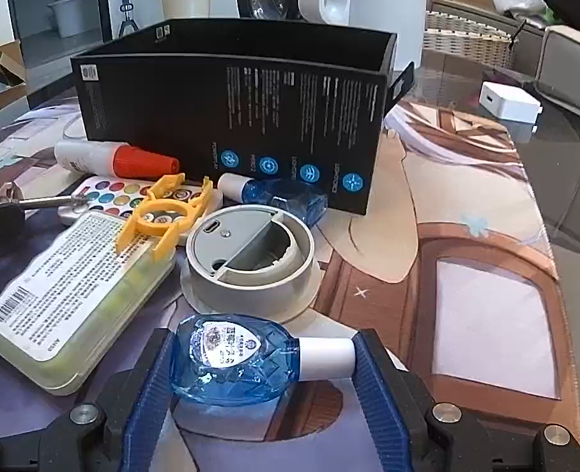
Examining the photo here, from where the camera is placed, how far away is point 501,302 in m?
0.15

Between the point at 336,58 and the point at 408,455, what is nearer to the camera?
the point at 408,455

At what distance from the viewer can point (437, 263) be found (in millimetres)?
173

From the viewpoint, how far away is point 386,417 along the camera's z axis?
8.1 cm

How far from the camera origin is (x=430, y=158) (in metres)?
0.25

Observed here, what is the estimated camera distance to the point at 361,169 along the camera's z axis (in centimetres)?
18.2

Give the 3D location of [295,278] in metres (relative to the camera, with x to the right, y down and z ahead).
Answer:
(0.002, 0.015, 0.139)

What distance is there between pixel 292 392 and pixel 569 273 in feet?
0.53

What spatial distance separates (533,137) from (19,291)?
0.40 meters

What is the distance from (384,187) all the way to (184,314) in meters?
0.13

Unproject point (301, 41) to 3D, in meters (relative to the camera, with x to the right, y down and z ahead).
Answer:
(0.010, -0.138, 0.256)

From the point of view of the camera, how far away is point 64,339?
0.363 ft

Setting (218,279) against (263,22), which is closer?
(218,279)

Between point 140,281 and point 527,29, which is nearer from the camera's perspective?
point 140,281

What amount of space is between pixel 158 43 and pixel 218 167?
0.14 metres

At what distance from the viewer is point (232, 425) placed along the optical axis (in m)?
0.11

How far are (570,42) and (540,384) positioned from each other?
0.82m

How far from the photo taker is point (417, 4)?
15.28 inches

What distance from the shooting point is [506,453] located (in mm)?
64

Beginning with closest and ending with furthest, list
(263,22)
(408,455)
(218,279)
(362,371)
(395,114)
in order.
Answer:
(408,455) < (362,371) < (218,279) < (263,22) < (395,114)

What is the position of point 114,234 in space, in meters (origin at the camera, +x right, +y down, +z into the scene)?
(-0.073, -0.001, 0.151)

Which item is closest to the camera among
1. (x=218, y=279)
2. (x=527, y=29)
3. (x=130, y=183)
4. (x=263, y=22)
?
(x=218, y=279)

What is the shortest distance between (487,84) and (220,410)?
0.39 m
